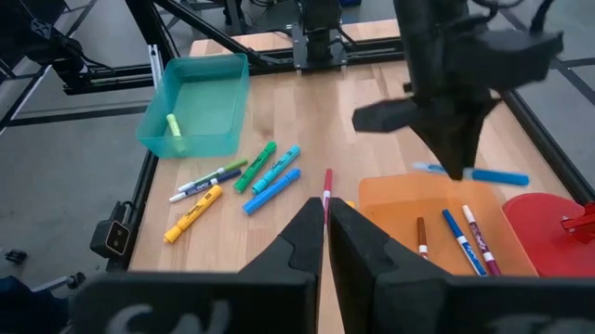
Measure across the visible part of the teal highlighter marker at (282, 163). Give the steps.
Real size ~ 12.3 cm
Edge pixels: (253, 193), (299, 147)
Apparent size = sqrt((299 - 253)**2 + (193 - 147)**2) = 65 px
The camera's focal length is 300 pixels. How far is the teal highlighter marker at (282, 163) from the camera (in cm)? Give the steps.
Distance from the camera = focal length * real size / apparent size = 300 * 12.3 / 65 = 56.8 cm
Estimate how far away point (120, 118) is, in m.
2.009
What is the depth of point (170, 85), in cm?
70.0
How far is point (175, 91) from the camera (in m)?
0.712
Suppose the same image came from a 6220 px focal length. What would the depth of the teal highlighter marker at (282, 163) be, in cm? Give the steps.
Distance from the camera = focal length * real size / apparent size = 6220 * 12.3 / 65 = 1177.0 cm
